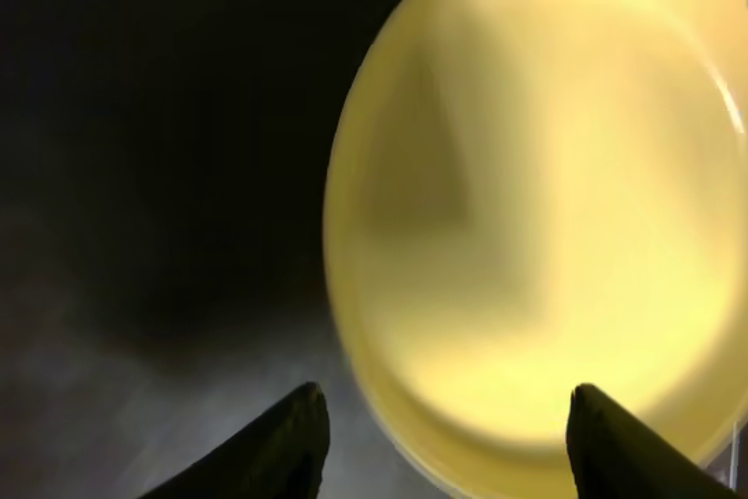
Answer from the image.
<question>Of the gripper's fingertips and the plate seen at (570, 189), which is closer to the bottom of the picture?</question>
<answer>The gripper's fingertips</answer>
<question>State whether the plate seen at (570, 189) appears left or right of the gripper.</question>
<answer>Right</answer>
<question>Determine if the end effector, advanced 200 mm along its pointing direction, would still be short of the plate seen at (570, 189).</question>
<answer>No</answer>
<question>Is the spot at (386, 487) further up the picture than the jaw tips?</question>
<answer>No</answer>
